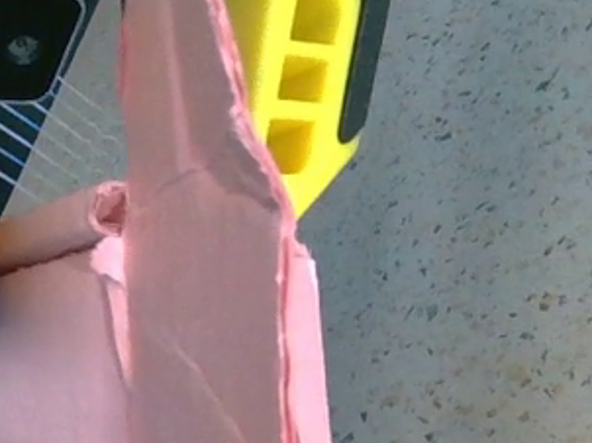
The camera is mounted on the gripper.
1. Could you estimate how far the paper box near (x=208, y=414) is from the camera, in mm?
The depth is 77 millimetres.
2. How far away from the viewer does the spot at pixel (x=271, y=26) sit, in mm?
Roughly 131 millimetres.
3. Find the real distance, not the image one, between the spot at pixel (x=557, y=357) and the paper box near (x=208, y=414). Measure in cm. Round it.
About 12 centimetres.
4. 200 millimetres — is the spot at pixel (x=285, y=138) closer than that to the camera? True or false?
True
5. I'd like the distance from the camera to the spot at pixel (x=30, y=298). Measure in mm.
Looks like 109 millimetres.
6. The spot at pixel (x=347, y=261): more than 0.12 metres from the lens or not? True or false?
True
